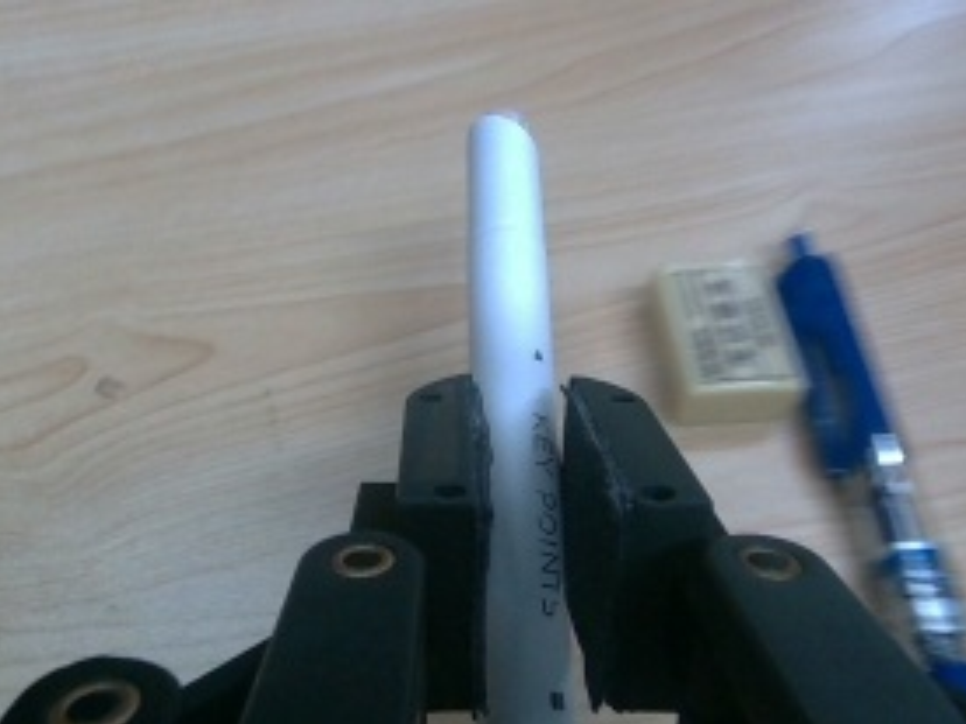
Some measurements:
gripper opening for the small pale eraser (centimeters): 2.5
